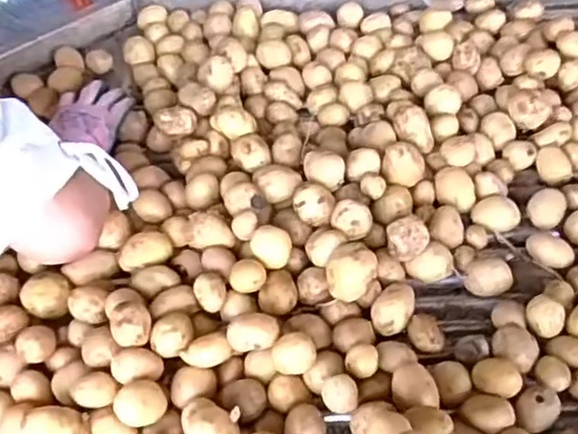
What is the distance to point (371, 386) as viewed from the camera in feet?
1.988

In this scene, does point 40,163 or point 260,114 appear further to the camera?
point 260,114

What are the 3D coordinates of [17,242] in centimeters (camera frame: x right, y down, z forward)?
(-24.4, 2.3, 60.4)

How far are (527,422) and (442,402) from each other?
0.249 ft

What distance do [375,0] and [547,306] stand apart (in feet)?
1.818

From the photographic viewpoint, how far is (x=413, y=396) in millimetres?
581

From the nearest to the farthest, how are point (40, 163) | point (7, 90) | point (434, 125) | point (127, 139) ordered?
1. point (40, 163)
2. point (434, 125)
3. point (127, 139)
4. point (7, 90)

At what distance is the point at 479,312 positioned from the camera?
2.201ft

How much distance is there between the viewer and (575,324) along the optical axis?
62.1 cm

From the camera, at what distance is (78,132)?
0.801 metres

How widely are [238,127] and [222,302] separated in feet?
0.764

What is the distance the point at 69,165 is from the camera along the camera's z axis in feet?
2.020

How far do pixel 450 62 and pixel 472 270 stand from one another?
0.312 m

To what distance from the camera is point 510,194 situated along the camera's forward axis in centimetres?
74.9

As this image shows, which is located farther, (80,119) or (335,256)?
(80,119)

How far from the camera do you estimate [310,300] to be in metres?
0.664

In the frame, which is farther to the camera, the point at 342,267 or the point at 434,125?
the point at 434,125

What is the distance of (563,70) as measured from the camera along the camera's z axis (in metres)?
0.803

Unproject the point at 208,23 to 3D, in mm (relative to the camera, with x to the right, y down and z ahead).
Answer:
(-117, -282, 979)

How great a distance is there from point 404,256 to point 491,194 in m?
0.141

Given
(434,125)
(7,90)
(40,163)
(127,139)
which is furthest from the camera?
(7,90)

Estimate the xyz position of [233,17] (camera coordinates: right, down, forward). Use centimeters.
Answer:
(-7.9, -28.9, 97.2)

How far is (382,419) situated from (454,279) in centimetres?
20.0
